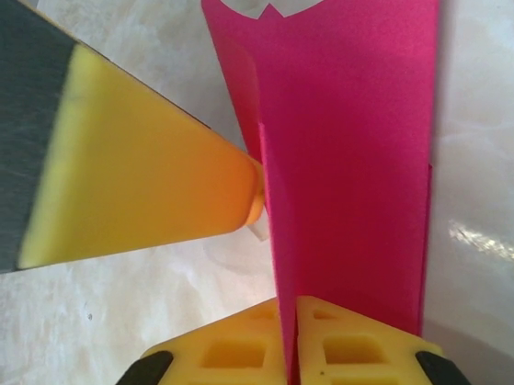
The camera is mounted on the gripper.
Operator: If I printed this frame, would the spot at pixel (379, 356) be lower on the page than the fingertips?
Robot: Yep.
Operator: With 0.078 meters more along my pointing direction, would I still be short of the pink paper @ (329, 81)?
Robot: Nope.
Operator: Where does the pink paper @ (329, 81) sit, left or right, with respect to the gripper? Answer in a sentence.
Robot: For alignment with the pink paper @ (329, 81), the direction of travel is right.
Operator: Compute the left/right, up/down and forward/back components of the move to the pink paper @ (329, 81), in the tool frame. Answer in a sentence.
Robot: The fingertips will meet the pink paper @ (329, 81) after a gripper-frame move of 0.010 meters right, 0.051 meters up and 0.042 meters forward.
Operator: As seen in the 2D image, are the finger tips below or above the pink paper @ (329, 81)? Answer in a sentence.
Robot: The finger tips appear below the pink paper @ (329, 81) in the 2D image.
